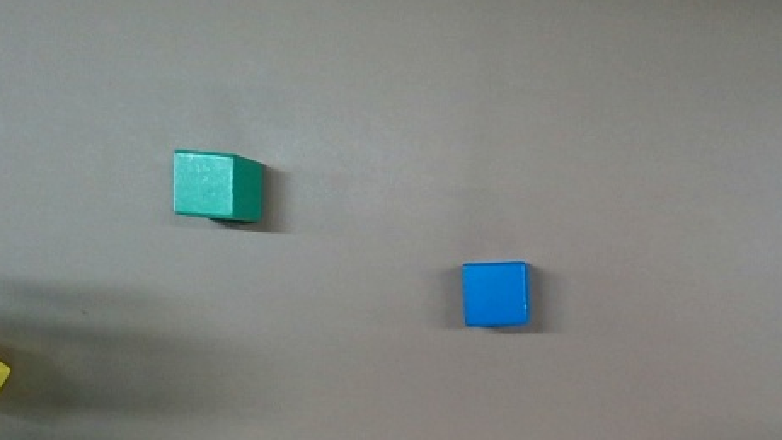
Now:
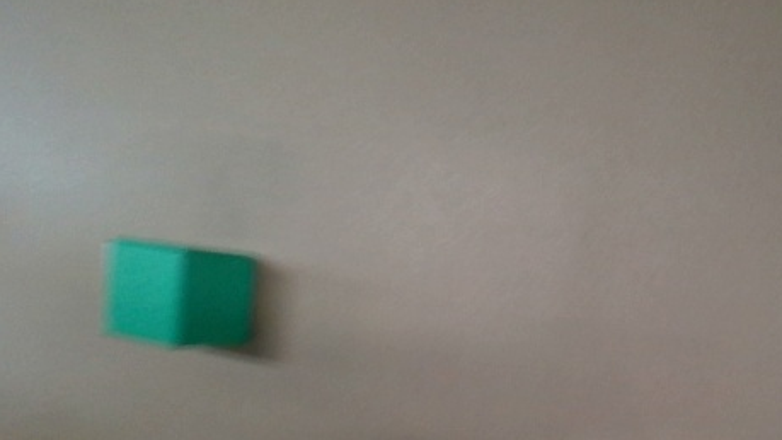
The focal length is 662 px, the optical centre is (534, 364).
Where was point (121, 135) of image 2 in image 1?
[144, 82]
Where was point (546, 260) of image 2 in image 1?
[456, 154]
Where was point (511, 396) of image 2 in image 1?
[443, 233]
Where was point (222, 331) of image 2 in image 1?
[250, 210]
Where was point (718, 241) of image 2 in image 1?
[548, 140]
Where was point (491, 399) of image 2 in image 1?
[431, 237]
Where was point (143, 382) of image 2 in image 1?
[180, 254]
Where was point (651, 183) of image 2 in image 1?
[511, 110]
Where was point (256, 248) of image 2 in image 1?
[263, 156]
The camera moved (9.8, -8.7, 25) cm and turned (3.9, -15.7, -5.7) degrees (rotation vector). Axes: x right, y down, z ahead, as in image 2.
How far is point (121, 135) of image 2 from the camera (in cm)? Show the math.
Same point in image 1: (144, 82)
Lens distortion: small
With the camera's turn undone = (144, 82) rotated by (-3.9, 15.7, 5.7) degrees = (388, 136)
Shift in x = 388 - 121 = 267 px
Pixels from centre = 388 - 534 = -146 px
Depth = (focal length · move right - pixels from centre · move ahead) / shift = (662 · 9.8 - (-146) · 25) / 267 = (6487.6 - (-3650)) / 267 = 10137.6 / 267 = 38.0 cm
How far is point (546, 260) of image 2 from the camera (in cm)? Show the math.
Same point in image 1: (456, 154)
Lens distortion: small
With the camera's turn undone = (456, 154) rotated by (-3.9, 15.7, 5.7) degrees = (657, 203)
Shift in x = 657 - 546 = 111 px
Pixels from centre = 657 - 534 = 123 px
Depth = (focal length · move right - pixels from centre · move ahead) / shift = (662 · 9.8 - 123 · 25) / 111 = (6487.6 - 3075) / 111 = 3412.6 / 111 = 30.7 cm
